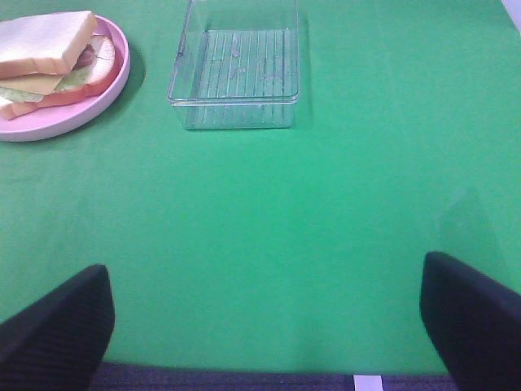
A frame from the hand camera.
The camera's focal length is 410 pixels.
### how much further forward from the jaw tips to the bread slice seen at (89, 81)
About 37.2 centimeters.

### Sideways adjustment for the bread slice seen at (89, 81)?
Probably 18.3 centimeters left.

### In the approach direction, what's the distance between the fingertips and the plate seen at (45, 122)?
Looks like 34.9 centimeters.

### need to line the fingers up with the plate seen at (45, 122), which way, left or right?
Going by the photo, left.

